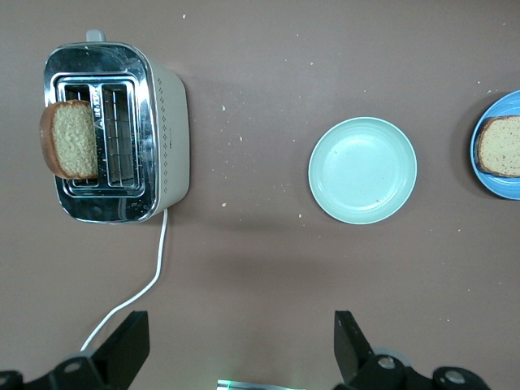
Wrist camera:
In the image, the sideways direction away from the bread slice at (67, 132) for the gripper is right.
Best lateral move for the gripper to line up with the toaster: left.
